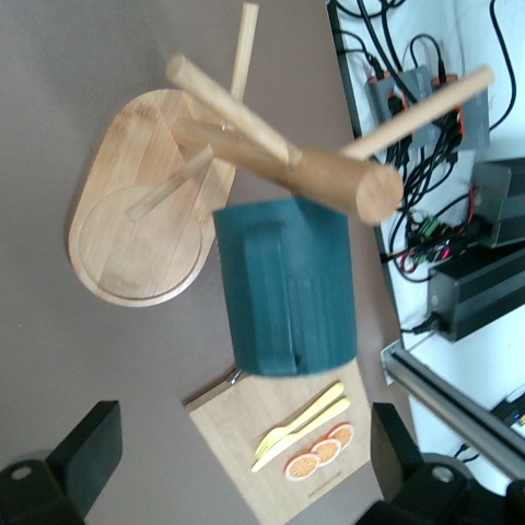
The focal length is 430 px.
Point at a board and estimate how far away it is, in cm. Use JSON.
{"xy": [233, 416], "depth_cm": 55.5}
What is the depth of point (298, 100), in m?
0.454
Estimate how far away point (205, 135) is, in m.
0.321
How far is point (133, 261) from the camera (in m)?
0.424
